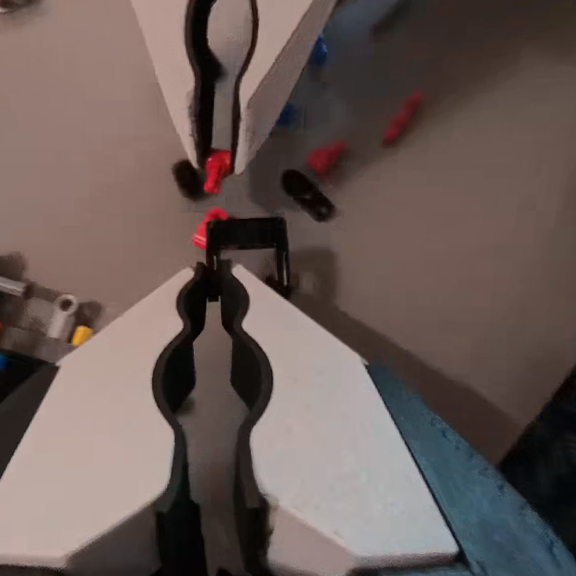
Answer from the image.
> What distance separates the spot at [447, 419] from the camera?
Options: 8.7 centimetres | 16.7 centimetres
16.7 centimetres
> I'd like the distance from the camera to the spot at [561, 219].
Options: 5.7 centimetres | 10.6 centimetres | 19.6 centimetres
19.6 centimetres
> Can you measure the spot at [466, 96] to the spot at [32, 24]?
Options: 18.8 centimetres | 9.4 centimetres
18.8 centimetres
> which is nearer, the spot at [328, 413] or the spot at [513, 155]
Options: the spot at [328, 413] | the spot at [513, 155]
the spot at [328, 413]
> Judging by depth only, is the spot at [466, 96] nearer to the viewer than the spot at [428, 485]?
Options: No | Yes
No
